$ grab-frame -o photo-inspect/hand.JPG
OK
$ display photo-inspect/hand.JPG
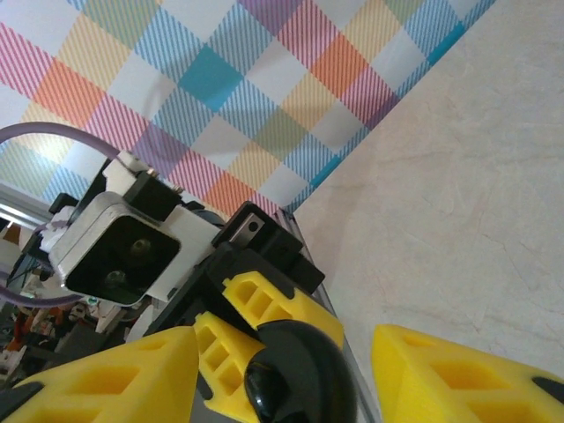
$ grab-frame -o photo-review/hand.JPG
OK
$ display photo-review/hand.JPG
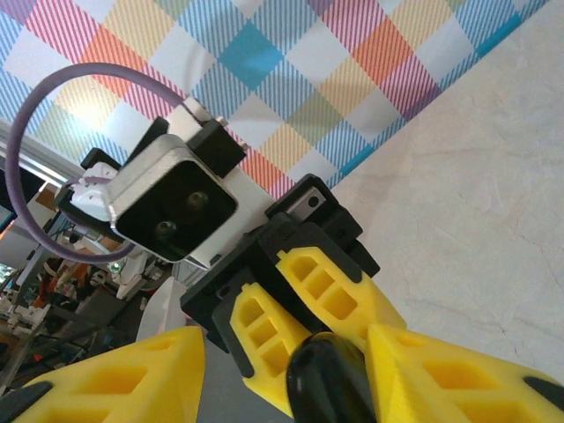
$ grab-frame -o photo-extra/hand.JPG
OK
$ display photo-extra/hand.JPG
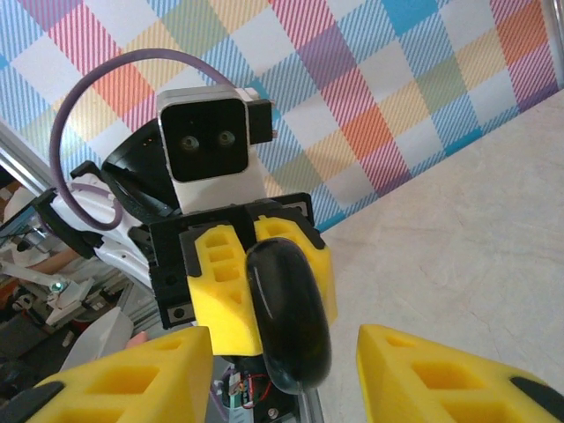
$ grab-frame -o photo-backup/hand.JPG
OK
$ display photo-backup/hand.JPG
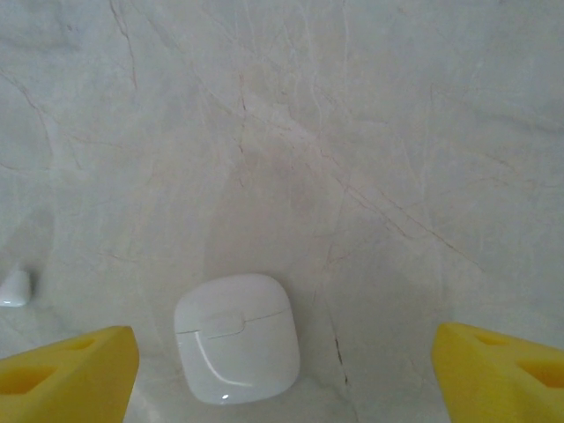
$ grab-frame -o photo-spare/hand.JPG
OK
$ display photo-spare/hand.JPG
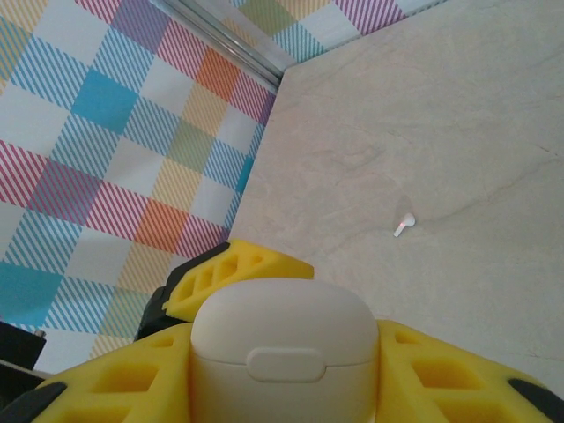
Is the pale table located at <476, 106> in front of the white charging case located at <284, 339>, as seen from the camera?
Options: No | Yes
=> No
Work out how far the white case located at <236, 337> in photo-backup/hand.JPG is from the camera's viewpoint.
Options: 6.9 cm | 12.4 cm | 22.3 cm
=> 12.4 cm
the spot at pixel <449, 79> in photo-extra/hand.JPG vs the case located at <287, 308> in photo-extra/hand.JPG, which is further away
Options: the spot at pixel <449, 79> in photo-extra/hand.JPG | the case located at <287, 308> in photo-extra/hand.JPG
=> the spot at pixel <449, 79> in photo-extra/hand.JPG
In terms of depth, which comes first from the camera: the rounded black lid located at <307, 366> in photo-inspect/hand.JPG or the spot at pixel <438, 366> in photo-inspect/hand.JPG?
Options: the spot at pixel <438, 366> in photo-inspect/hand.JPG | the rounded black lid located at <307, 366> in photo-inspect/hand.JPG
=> the spot at pixel <438, 366> in photo-inspect/hand.JPG
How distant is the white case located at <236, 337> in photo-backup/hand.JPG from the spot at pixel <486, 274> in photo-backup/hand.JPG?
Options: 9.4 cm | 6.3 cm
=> 9.4 cm
